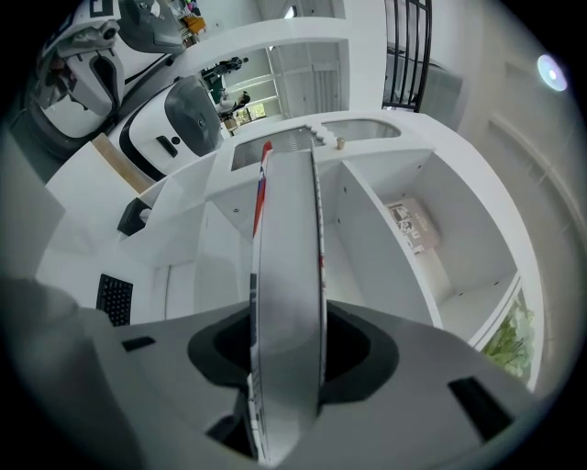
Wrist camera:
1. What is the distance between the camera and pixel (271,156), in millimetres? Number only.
101
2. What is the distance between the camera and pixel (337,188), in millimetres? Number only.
334
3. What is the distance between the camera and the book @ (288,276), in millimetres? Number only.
76
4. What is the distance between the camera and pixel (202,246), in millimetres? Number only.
227
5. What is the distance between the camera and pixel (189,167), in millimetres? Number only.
424
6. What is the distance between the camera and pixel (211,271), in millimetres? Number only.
232
